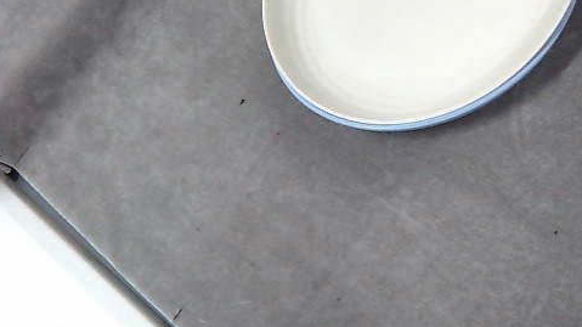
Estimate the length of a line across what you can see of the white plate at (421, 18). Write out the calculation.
Real span ≈ 18.7 cm
Edge pixels: (264, 30), (560, 30)
Span in the image = 560 − 264 = 296 px
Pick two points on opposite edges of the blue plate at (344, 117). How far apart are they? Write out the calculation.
Real span ≈ 18.7 cm
Edge pixels: (264, 30), (561, 30)
Span in the image = 561 − 264 = 297 px
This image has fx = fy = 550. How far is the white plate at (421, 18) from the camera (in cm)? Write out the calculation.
Depth = focal length × real span / span in the image = 550 × 18.7 / 296 = 34.7 cm
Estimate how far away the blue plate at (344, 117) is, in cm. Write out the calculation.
Depth = focal length × real span / span in the image = 550 × 18.7 / 297 = 34.6 cm
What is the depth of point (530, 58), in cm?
29.8
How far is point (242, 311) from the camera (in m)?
0.349
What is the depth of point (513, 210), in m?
0.307
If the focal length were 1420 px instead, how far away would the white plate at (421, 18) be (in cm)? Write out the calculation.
Depth = focal length × real span / span in the image = 1420 × 18.7 / 296 = 89.7 cm
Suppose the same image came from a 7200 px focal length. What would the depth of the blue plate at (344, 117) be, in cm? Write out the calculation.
Depth = focal length × real span / span in the image = 7200 × 18.7 / 297 = 453.3 cm
